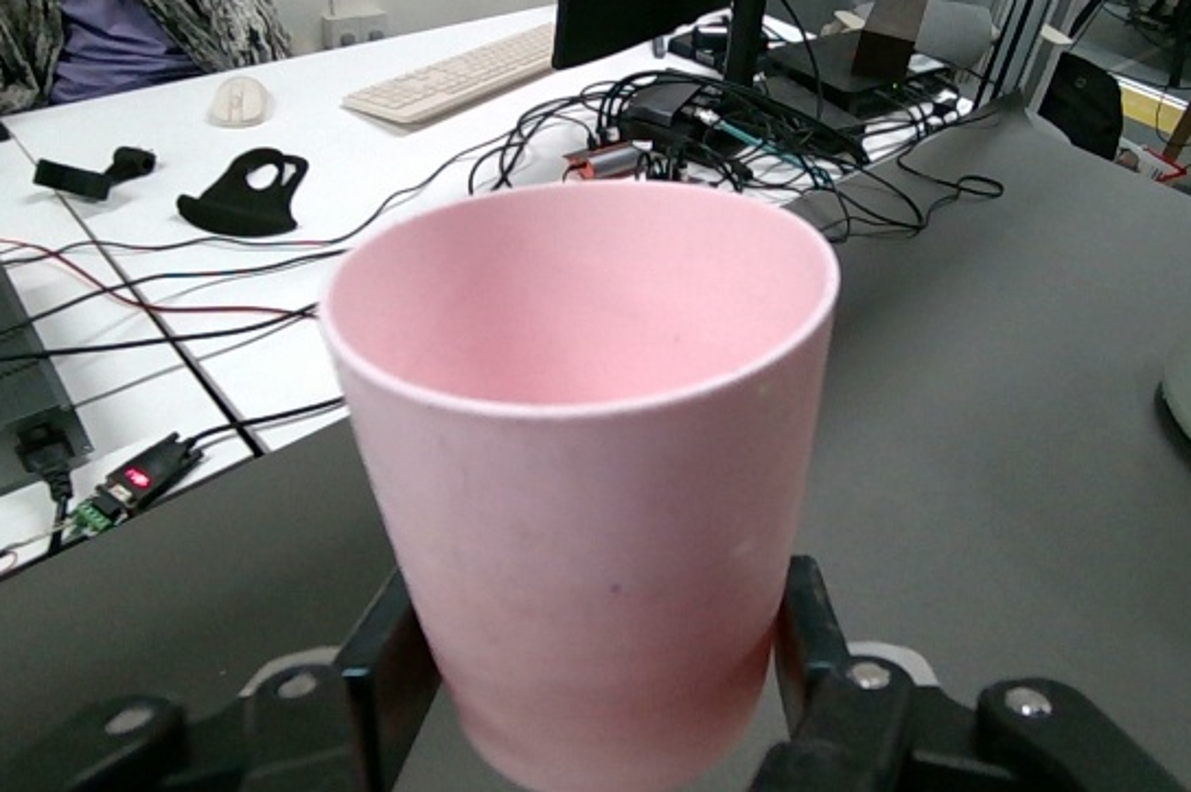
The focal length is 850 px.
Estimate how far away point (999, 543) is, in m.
0.663
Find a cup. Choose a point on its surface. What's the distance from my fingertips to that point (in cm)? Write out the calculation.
Where the fingertips would meet: at (610, 633), depth: about 16.4 cm
Cup: at (581, 364), depth: about 16.0 cm
Forward = object depth - fingertip depth = 16.0 - 16.4 = -0.4 cm
Right of the fingertips: about -0.5 cm
Down from the fingertips: about -5.3 cm
Total distance = sqrt(forward^2 + right^2 + down^2) = sqrt((-0.4)^2 + (-0.5)^2 + (-5.3)^2) = 5.3 cm
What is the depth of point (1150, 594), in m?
0.641
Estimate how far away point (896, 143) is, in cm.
121.0
